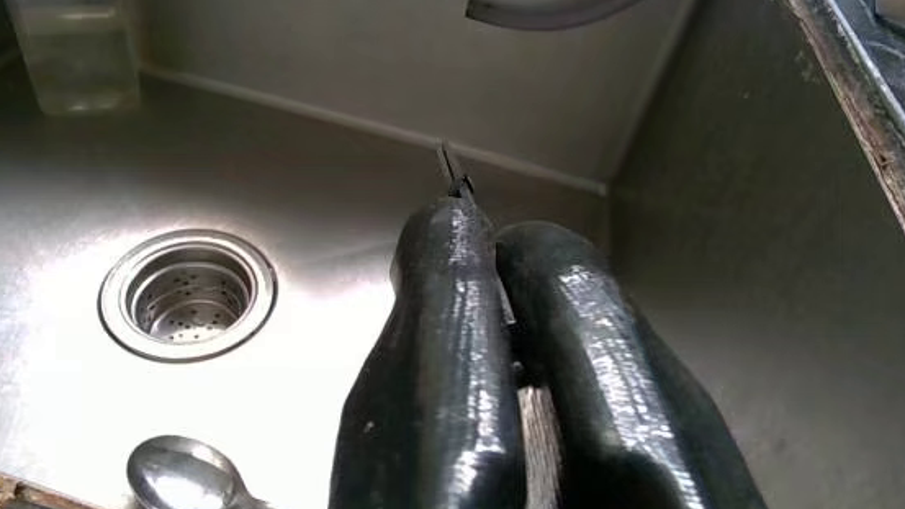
Operator: the drain strainer near [190, 293] how wide
(A) 10.5 cm (B) 40.1 cm (C) 20.5 cm
Robot: (A)
Operator: Please report the distance between the lens and the metal spoon near [184, 481].
(A) 31.4 cm (B) 20.5 cm
Robot: (A)
Operator: Tell me the distance from the camera to the drain strainer near [190, 293].
(A) 128.0 cm (B) 73.6 cm (C) 24.3 cm (D) 42.3 cm
Robot: (D)
